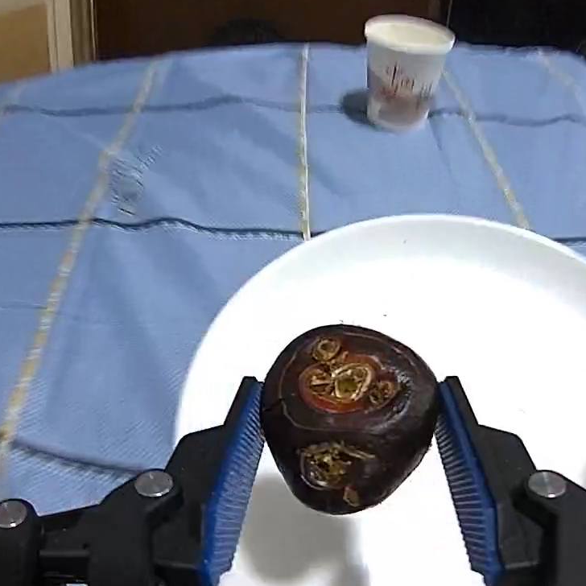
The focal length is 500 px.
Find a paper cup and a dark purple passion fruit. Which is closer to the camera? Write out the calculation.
Paper cup: at (406, 71), depth ≈ 36.3 cm
Dark purple passion fruit: at (347, 417), depth ≈ 10.3 cm
Compare the depths: 10.3 < 36.3
Closer to the camera: dark purple passion fruit
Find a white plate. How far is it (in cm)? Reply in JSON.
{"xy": [558, 334], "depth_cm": 26.0}
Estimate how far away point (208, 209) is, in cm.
32.2
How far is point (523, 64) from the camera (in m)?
0.54
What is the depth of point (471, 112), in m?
0.44
